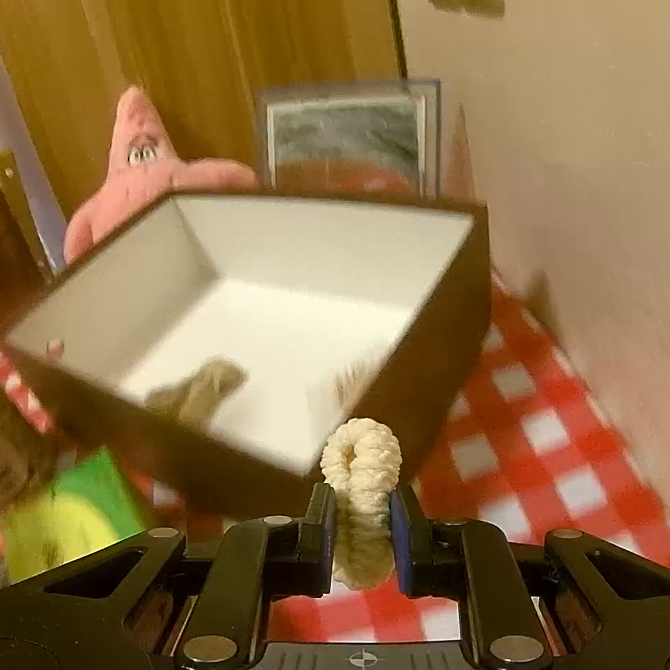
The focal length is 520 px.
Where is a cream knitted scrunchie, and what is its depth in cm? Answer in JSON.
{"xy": [364, 482], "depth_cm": 13.7}
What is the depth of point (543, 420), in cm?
35.7
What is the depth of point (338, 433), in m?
0.151
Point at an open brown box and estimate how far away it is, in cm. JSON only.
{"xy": [447, 336], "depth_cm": 33.0}
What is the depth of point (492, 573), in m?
0.081
